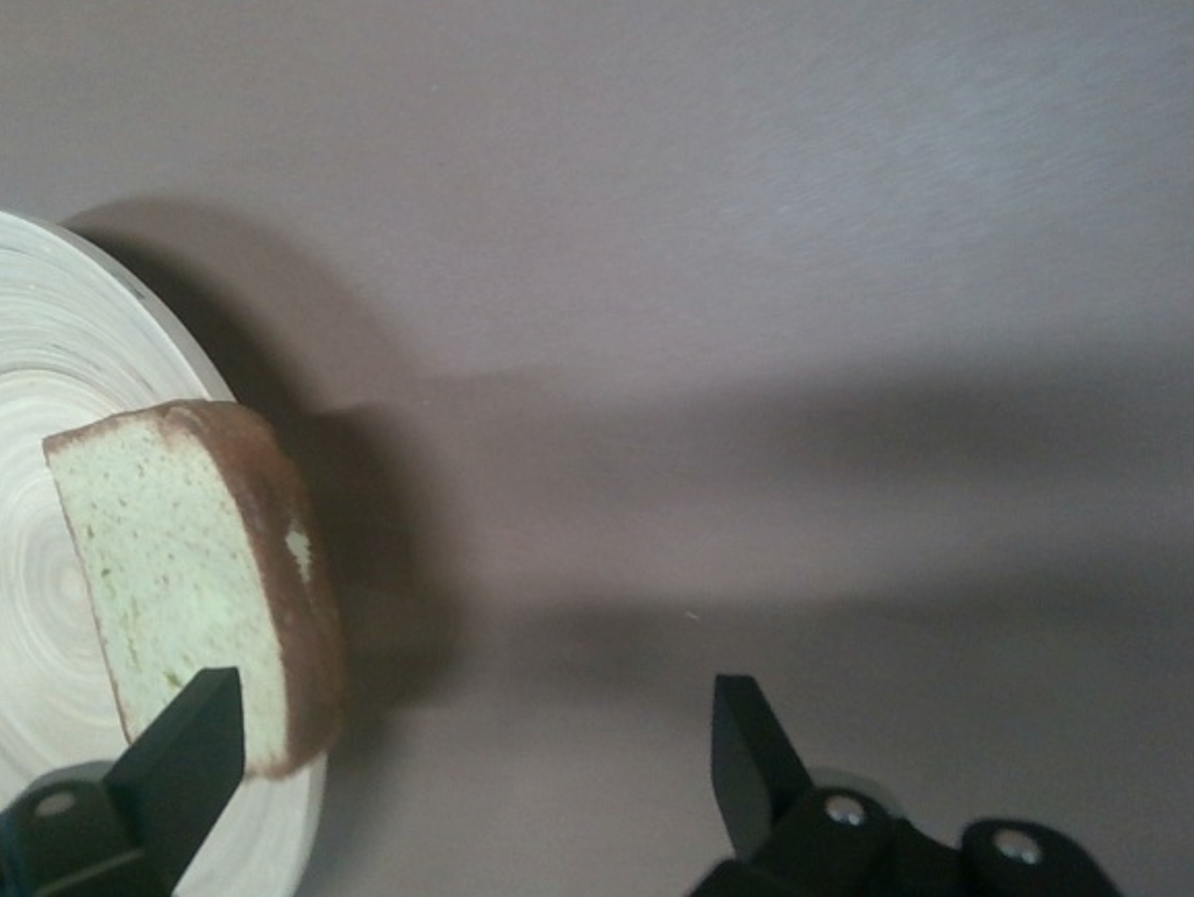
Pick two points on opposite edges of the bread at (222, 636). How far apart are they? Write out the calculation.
Actual size ≈ 10.3 cm
Endpoints: (157, 408), (262, 776)
Apparent size = sqrt((262 - 157)^2 + (776 - 408)^2) = 383 px
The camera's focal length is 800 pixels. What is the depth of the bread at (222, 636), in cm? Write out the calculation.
Depth = focal length * actual size / apparent size = 800 * 10.3 / 383 = 21.5 cm
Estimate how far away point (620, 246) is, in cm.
21.7
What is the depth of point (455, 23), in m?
0.229
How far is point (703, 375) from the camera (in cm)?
21.2
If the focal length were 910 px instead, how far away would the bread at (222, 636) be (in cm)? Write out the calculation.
Depth = focal length * actual size / apparent size = 910 * 10.3 / 383 = 24.5 cm
